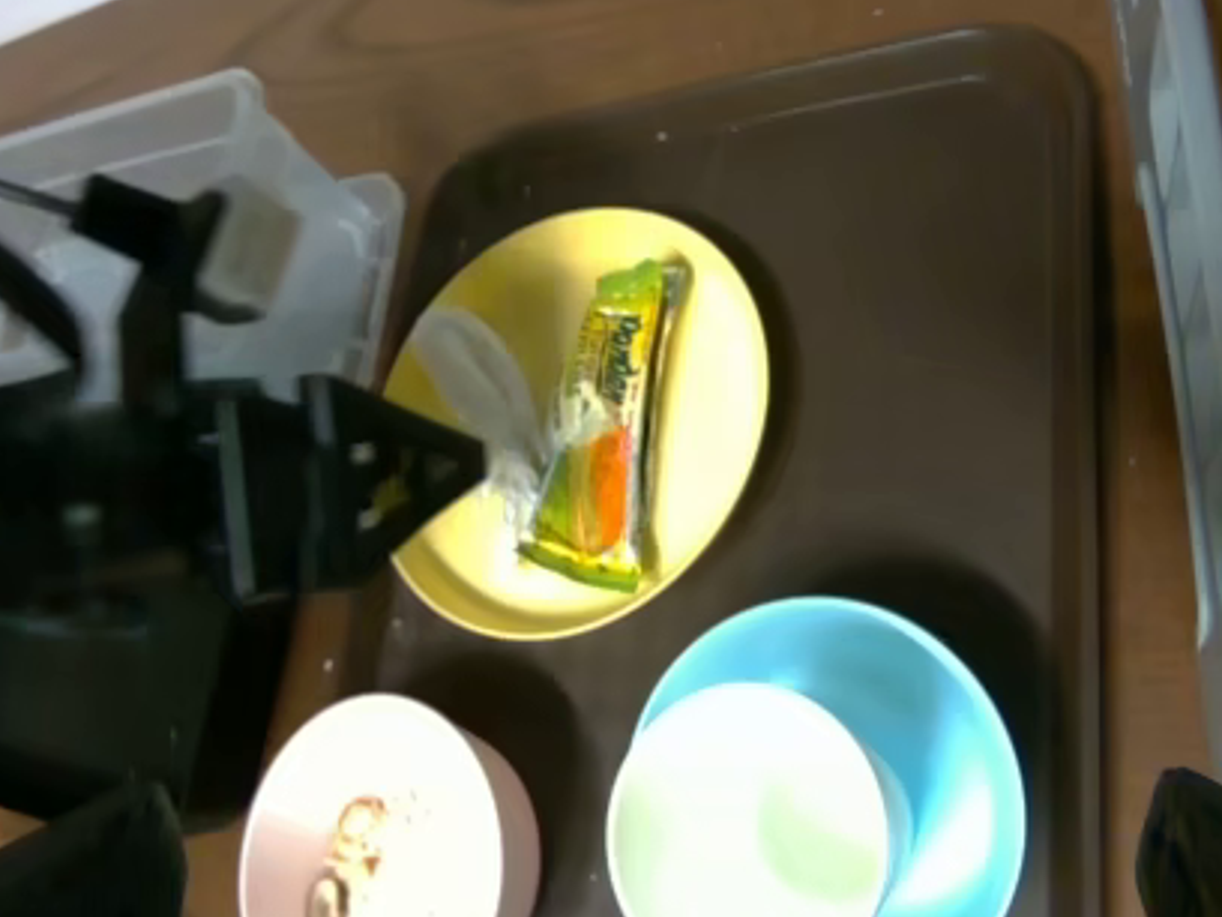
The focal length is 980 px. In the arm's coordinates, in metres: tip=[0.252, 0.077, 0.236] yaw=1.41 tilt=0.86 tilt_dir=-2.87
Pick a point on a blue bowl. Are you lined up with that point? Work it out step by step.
Blue bowl: at (834, 648)
Where the gripper would land if it went straight down: (983, 850)
Offset right in the picture ≈ -0.039 m
Offset up in the picture ≈ 0.061 m
Picture right, in the arm's axes = (cos(yaw), sin(yaw)) = (cos(1.41), sin(1.41)) = (0.160, 0.987)
Picture up, in the arm's axes = (-sin(yaw), cos(yaw)) = (-0.987, 0.160)
Move = offset right * picture right + offset up * picture up = -0.039 * (0.160, 0.987) + 0.061 * (-0.987, 0.160) = (-0.066, -0.029) m
Goal = tip + move = (0.252, 0.077) + (-0.066, -0.029) = (0.186, 0.048) m
Distance to move = sqrt((-0.066)^2 + (-0.029)^2) = 0.072 m
Lined up (within 0.02 m)? 0.072 >= 0.02, so no
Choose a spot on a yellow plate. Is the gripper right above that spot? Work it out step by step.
Yellow plate: at (525, 286)
Where the gripper would land if it went straight down: (983, 850)
Offset right in the picture ≈ -0.172 m
Offset up in the picture ≈ 0.236 m
Picture right, in the arm's axes = (cos(yaw), sin(yaw)) = (cos(1.41), sin(1.41)) = (0.160, 0.987)
Picture up, in the arm's axes = (-sin(yaw), cos(yaw)) = (-0.987, 0.160)
Move = offset right * picture right + offset up * picture up = -0.172 * (0.160, 0.987) + 0.236 * (-0.987, 0.160) = (-0.260, -0.132) m
Goal = tip + move = (0.252, 0.077) + (-0.260, -0.132) = (-0.008, -0.055) m
Distance to move = sqrt((-0.260)^2 + (-0.132)^2) = 0.292 m
Lined up (within 0.02 m)? 0.292 >= 0.02, so no
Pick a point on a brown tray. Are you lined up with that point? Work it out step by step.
Brown tray: at (879, 169)
Where the gripper would land if it went straight down: (983, 850)
Offset right in the picture ≈ -0.015 m
Offset up in the picture ≈ 0.253 m
Picture right, in the arm's axes = (cos(yaw), sin(yaw)) = (cos(1.41), sin(1.41)) = (0.160, 0.987)
Picture up, in the arm's axes = (-sin(yaw), cos(yaw)) = (-0.987, 0.160)
Move = offset right * picture right + offset up * picture up = -0.015 * (0.160, 0.987) + 0.253 * (-0.987, 0.160) = (-0.252, 0.026) m
Goal = tip + move = (0.252, 0.077) + (-0.252, 0.026) = (0.000, 0.103) m
Distance to move = sqrt((-0.252)^2 + 0.026^2) = 0.253 m
Lined up (within 0.02 m)? 0.253 >= 0.02, so no
